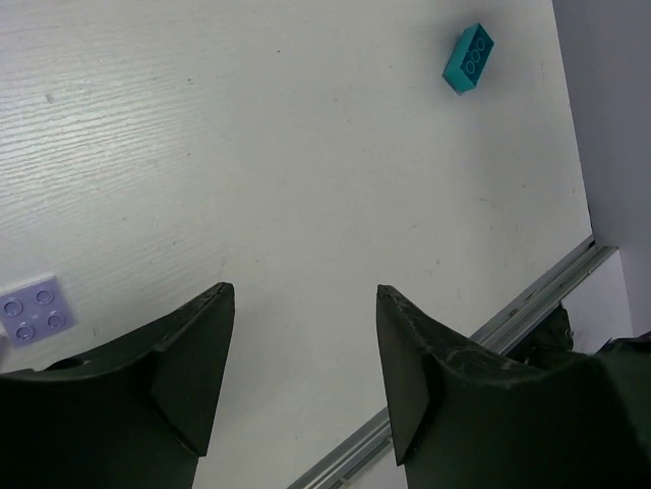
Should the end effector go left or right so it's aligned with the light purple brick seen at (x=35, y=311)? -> Left
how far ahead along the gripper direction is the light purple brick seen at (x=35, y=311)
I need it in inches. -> 1.4 inches
